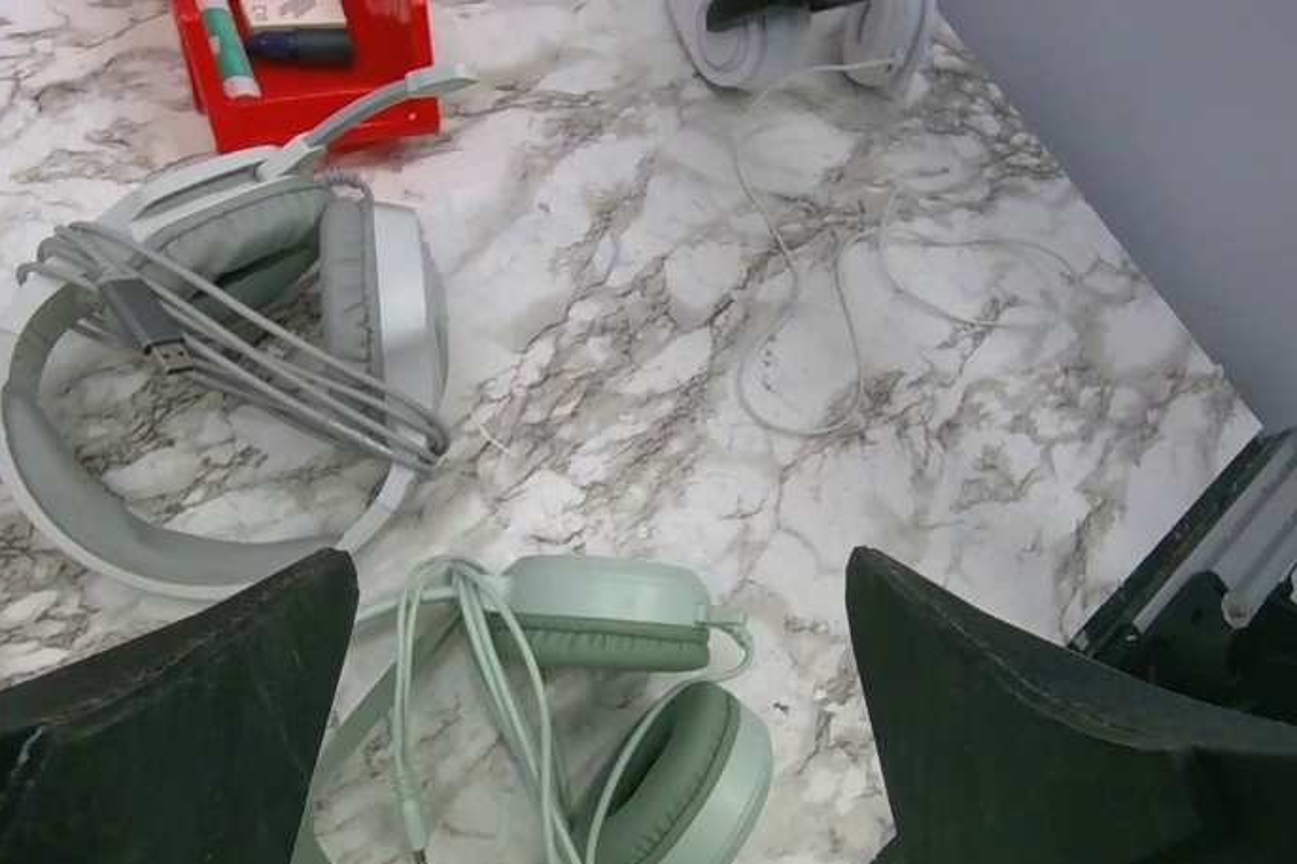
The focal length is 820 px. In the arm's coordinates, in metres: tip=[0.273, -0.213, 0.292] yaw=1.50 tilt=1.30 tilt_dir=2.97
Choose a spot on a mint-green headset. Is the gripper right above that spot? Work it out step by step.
Mint-green headset: pixel (573, 613)
Where the gripper would land: (434, 723)
Error right in the picture ≈ 0.042 m
Error up in the picture ≈ 0.034 m
Picture right, in the arm's axes = (cos(yaw), sin(yaw)) = (cos(1.50), sin(1.50)) = (0.071, 0.997)
Picture up, in the arm's axes = (-sin(yaw), cos(yaw)) = (-0.997, 0.071)
Move = error right * picture right + error up * picture up = 0.042 * (0.071, 0.997) + 0.034 * (-0.997, 0.071) = (-0.031, 0.044) m
New position = tip + move = (0.273, -0.213) + (-0.031, 0.044) = (0.242, -0.169) m
Length of the move = sqrt((-0.031)^2 + 0.044^2) = 0.054 m
Lined up (within 0.02 m)? 0.054 >= 0.02, so no
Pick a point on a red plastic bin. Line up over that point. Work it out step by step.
Red plastic bin: pixel (379, 38)
Where the gripper would land: (434, 723)
Error right in the picture ≈ -0.070 m
Error up in the picture ≈ 0.372 m
Picture right, in the arm's axes = (cos(yaw), sin(yaw)) = (cos(1.50), sin(1.50)) = (0.071, 0.997)
Picture up, in the arm's axes = (-sin(yaw), cos(yaw)) = (-0.997, 0.071)
Move = error right * picture right + error up * picture up = -0.070 * (0.071, 0.997) + 0.372 * (-0.997, 0.071) = (-0.376, -0.043) m
New position = tip + move = (0.273, -0.213) + (-0.376, -0.043) = (-0.103, -0.256) m
Length of the move = sqrt((-0.376)^2 + (-0.043)^2) = 0.378 m
Already lined up (within 0.02 m)? 0.378 >= 0.02, so no
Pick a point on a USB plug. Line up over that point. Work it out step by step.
USB plug: pixel (133, 303)
Where the gripper would land: (434, 723)
Error right in the picture ≈ -0.139 m
Error up in the picture ≈ 0.143 m
Picture right, in the arm's axes = (cos(yaw), sin(yaw)) = (cos(1.50), sin(1.50)) = (0.071, 0.997)
Picture up, in the arm's axes = (-sin(yaw), cos(yaw)) = (-0.997, 0.071)
Move = error right * picture right + error up * picture up = -0.139 * (0.071, 0.997) + 0.143 * (-0.997, 0.071) = (-0.152, -0.128) m
New position = tip + move = (0.273, -0.213) + (-0.152, -0.128) = (0.121, -0.341) m
Length of the move = sqrt((-0.152)^2 + (-0.128)^2) = 0.199 m
Already lined up (within 0.02 m)? 0.199 >= 0.02, so no
